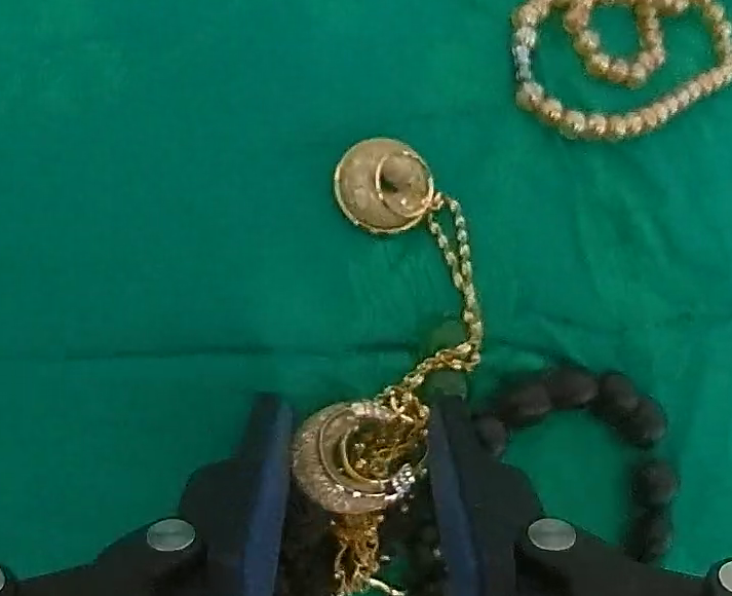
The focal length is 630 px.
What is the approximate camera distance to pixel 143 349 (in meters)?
0.124

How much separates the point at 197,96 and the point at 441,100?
2.36 inches

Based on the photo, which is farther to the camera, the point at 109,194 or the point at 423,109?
the point at 423,109

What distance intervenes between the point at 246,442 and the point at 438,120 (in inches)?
3.58

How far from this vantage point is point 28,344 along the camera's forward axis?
11.7 cm

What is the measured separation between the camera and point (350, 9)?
152 millimetres

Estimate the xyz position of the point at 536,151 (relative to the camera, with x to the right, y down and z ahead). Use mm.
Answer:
(44, -37, 156)

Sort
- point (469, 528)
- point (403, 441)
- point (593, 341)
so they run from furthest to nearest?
point (593, 341) > point (403, 441) > point (469, 528)

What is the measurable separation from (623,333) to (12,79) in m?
0.162

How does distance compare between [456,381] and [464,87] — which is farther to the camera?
[464,87]

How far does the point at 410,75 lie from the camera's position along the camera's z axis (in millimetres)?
151

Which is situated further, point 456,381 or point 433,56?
point 433,56

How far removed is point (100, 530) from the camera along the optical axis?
11.4cm

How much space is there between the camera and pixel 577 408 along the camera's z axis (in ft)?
0.460

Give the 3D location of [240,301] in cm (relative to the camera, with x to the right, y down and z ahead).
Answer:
(-2.6, 0.1, 13.0)

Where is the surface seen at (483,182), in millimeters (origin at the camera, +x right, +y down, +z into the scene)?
(28, -28, 150)

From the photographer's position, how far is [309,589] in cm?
11.6

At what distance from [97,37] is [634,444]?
16.3 centimetres

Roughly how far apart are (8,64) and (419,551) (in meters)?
0.144

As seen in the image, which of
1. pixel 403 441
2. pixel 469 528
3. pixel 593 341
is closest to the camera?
pixel 469 528

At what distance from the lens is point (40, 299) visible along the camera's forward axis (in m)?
0.120

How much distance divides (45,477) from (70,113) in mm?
80

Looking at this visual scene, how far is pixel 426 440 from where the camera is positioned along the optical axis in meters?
0.116
